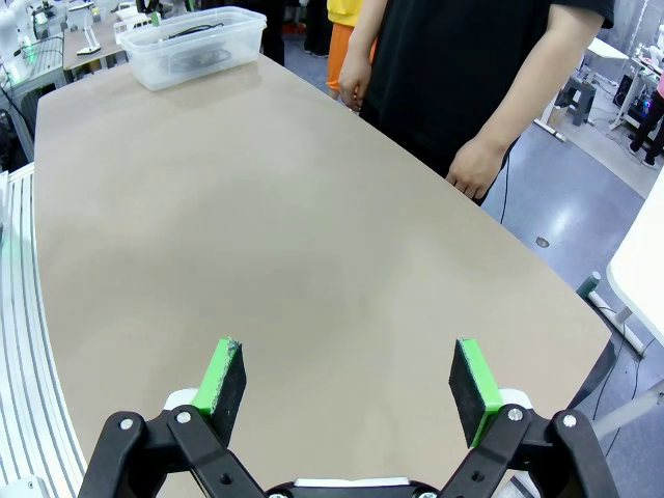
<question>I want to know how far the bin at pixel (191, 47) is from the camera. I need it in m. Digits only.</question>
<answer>0.67</answer>
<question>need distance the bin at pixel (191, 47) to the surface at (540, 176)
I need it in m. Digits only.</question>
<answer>2.33</answer>
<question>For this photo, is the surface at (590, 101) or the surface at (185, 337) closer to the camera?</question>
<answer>surface at (185, 337)</answer>
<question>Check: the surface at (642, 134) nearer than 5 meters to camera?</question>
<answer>yes</answer>
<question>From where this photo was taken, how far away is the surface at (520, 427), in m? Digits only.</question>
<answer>0.08</answer>
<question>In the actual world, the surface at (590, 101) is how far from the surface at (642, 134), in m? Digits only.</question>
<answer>0.68</answer>
